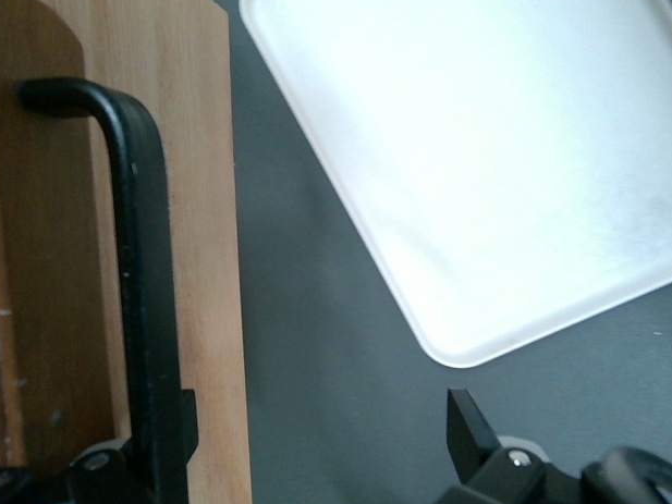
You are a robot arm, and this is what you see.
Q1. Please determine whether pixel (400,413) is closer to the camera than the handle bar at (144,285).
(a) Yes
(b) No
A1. b

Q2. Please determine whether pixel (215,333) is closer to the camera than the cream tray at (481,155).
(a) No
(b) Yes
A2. b

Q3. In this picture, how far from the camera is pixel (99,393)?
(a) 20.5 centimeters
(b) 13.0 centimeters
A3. b

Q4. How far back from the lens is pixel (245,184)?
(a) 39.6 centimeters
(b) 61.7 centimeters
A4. a

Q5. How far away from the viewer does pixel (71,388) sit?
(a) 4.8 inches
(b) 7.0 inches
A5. a

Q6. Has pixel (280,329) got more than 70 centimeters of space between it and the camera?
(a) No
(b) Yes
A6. a

